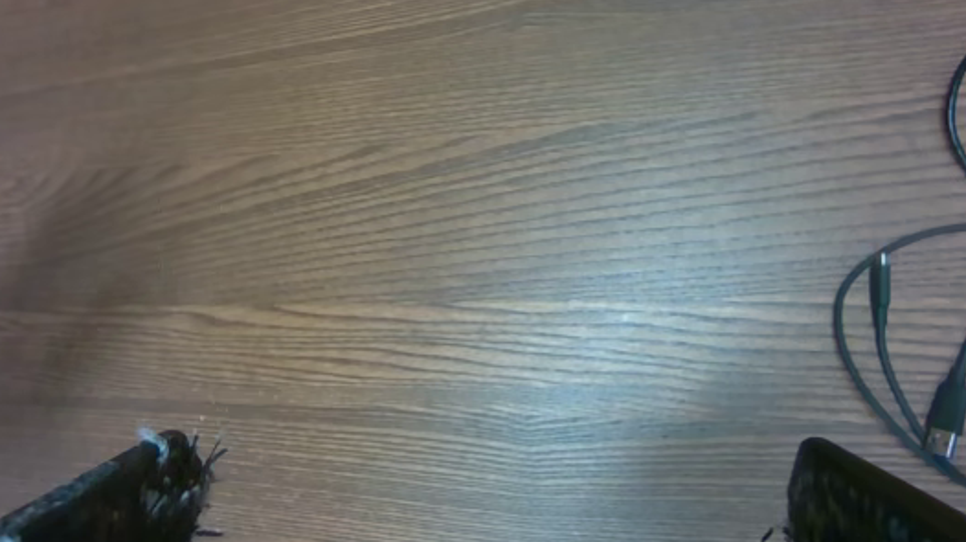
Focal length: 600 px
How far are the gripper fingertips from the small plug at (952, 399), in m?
Close to 0.335 m.
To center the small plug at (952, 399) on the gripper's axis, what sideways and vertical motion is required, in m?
Go 0.242 m right and 0.137 m down.
